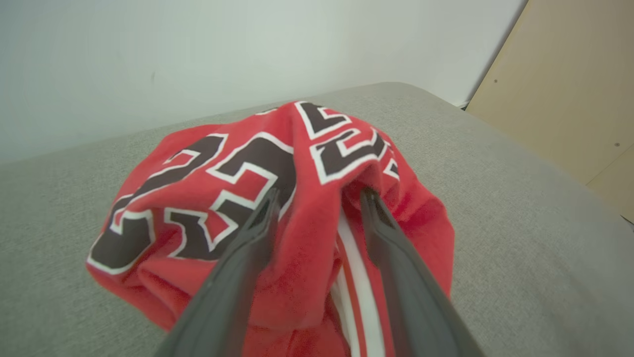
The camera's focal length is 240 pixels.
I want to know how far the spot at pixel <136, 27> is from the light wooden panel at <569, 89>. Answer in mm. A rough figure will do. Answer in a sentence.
The real-world distance between the spot at pixel <136, 27> and the light wooden panel at <569, 89> is approximately 1078 mm.

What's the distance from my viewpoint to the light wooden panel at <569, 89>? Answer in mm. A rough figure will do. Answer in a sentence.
By my estimate, the light wooden panel at <569, 89> is 674 mm from the camera.

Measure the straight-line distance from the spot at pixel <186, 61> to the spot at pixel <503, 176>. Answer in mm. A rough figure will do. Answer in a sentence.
In the real scene, the spot at pixel <186, 61> and the spot at pixel <503, 176> are separated by 507 mm, point to point.

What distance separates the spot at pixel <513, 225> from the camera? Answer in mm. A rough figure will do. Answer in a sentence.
The camera is separated from the spot at pixel <513, 225> by 252 mm.

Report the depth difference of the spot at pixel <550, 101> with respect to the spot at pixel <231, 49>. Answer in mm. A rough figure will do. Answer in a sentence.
With the spot at pixel <231, 49> set to zero depth, the spot at pixel <550, 101> sits at 323 mm.

